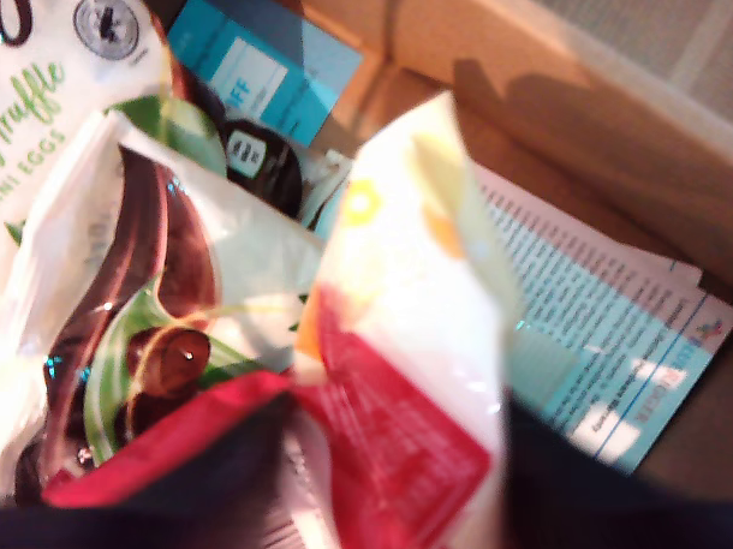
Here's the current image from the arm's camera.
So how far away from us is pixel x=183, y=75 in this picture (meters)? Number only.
0.135
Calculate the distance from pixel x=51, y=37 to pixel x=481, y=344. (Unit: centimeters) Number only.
11.2
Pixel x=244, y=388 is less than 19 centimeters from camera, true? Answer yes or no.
Yes.
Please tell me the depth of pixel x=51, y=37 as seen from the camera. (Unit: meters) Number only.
0.120
